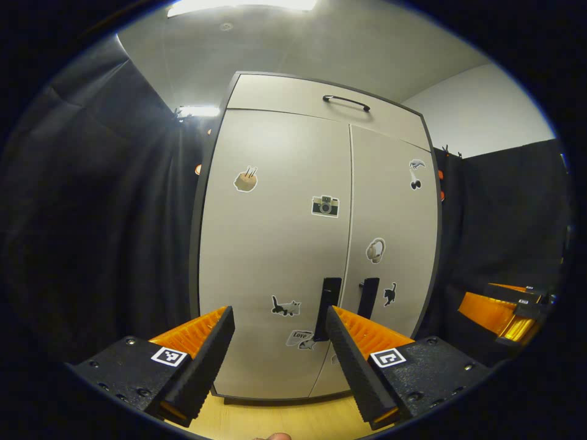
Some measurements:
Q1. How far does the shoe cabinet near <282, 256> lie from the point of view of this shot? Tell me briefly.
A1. 315 mm from the camera.

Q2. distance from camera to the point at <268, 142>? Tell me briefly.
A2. About 331 mm from the camera.

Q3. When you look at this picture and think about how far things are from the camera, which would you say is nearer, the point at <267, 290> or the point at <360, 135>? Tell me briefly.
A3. The point at <267, 290> is closer.

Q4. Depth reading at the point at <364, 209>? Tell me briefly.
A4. 347 mm.

